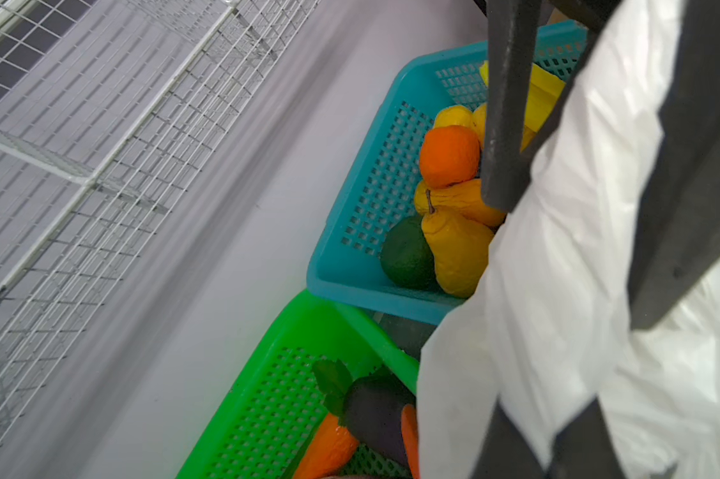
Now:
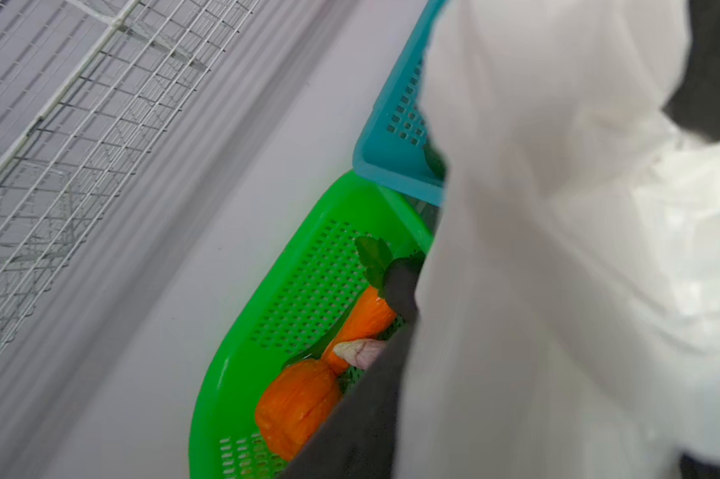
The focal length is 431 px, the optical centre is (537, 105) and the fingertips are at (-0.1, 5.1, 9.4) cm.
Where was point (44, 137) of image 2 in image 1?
[2, 306]
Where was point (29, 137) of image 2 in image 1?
out of view
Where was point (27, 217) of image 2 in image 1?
out of view
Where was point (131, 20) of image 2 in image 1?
[103, 177]
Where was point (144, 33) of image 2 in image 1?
[113, 187]
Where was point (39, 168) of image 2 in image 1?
out of view
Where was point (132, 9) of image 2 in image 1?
[106, 167]
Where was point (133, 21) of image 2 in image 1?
[105, 178]
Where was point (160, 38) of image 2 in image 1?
[128, 189]
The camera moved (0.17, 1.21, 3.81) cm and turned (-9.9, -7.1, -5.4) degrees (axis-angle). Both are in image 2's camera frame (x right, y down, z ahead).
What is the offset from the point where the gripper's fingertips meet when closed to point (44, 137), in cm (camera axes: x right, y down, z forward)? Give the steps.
Same point in image 1: (2, 306)
Lens distortion: small
Corrected for the turn = (2, 306) rotated by (9.9, 7.1, 5.4) degrees = (131, 163)
Disparity in x = 131 − 44 = 87 px
Pixels from centre = 131 − 537 = -406 px
Depth = (focal length × move right − pixels from centre × move ahead) / disparity = (431 × 0.17 − (-406) × 3.81) / 87 = (73.27 − (-1546.86)) / 87 = 1620.13 / 87 = 18.6 cm
Right of the camera = (x − centre x) × depth / focal length = (44 − 537) × 18.6 / 431 = -21.3 cm
Down from the camera = (y − centre y) × depth / focal length = (137 − 105) × 18.6 / 431 = 1.4 cm
Offset = (right, down, depth) − fingertips = (-21.3, 1.4, 18.6) − (-0.1, 5.1, 9.4) = (-21.2, -3.7, 9.2) cm
Between the fingers? no
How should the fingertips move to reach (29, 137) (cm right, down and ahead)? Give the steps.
Same point in image 1: out of view, so can't triangulate
Estimated depth ≈ 18.3 cm
Right of the camera = (x − centre x) × depth / focal length = (29 − 537) × 18.3 / 431 = -21.6 cm
Down from the camera = (y − centre y) × depth / focal length = (137 − 105) × 18.3 / 431 = 1.4 cm
Offset = (right, down, depth) − fingertips = (-21.6, 1.4, 18.3) − (-0.1, 5.1, 9.4) = (-21.5, -3.7, 8.9) cm
Between the fingers? no
